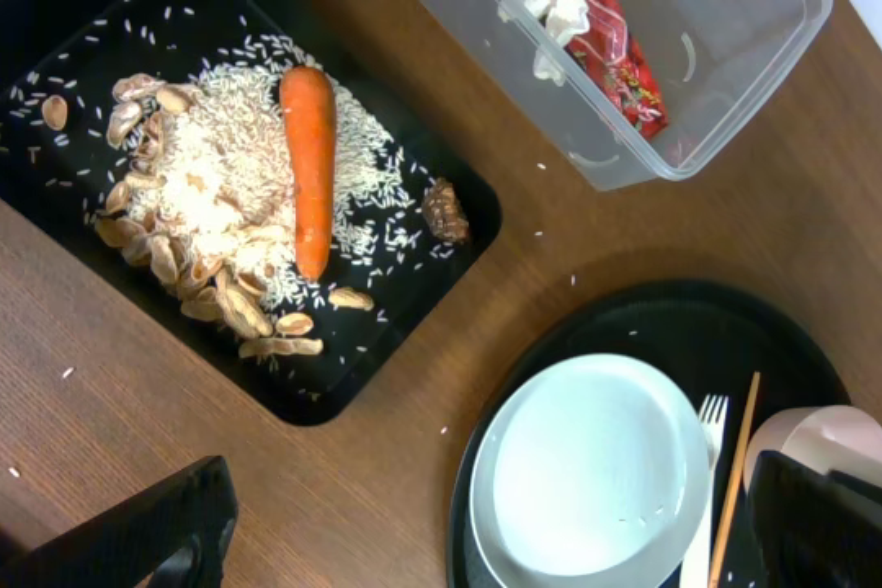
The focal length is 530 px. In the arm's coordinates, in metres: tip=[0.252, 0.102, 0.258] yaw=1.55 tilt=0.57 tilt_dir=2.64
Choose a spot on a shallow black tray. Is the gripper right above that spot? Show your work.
Shallow black tray: at (396, 319)
Spot straight below the gripper: (381, 361)
Error right in the image: about 0.009 m
Error up in the image: about 0.027 m
Image right, in the arm's axes = (cos(yaw), sin(yaw)) = (cos(1.55), sin(1.55)) = (0.021, 1.000)
Image up, in the arm's axes = (-sin(yaw), cos(yaw)) = (-1.000, 0.021)
Move = error right * image right + error up * image up = 0.009 * (0.021, 1.000) + 0.027 * (-1.000, 0.021) = (-0.027, 0.010) m
Goal = tip + move = (0.252, 0.102) + (-0.027, 0.010) = (0.225, 0.112) m
Distance to move = sqrt((-0.027)^2 + 0.010^2) = 0.029 m
Lined up (within 0.02 m)? 0.029 >= 0.02, so no
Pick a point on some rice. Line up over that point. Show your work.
Rice: at (201, 164)
Spot straight below the gripper: (381, 361)
Error right in the image: about -0.107 m
Error up in the image: about 0.118 m
Image right, in the arm's axes = (cos(yaw), sin(yaw)) = (cos(1.55), sin(1.55)) = (0.021, 1.000)
Image up, in the arm's axes = (-sin(yaw), cos(yaw)) = (-1.000, 0.021)
Move = error right * image right + error up * image up = -0.107 * (0.021, 1.000) + 0.118 * (-1.000, 0.021) = (-0.120, -0.105) m
Goal = tip + move = (0.252, 0.102) + (-0.120, -0.105) = (0.132, -0.003) m
Distance to move = sqrt((-0.120)^2 + (-0.105)^2) = 0.159 m
Lined up before the move (within 0.02 m)? 0.159 >= 0.02, so no
